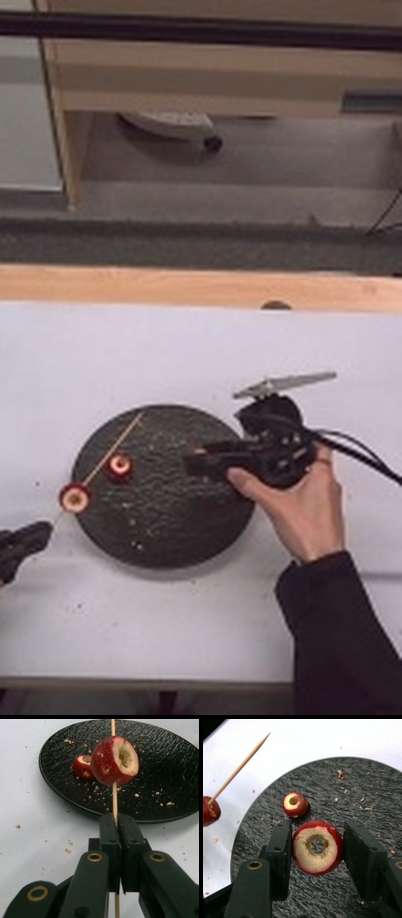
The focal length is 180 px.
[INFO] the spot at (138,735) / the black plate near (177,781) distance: 4.2 inches
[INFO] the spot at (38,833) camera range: 6.5 inches
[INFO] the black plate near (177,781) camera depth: 8.4 inches
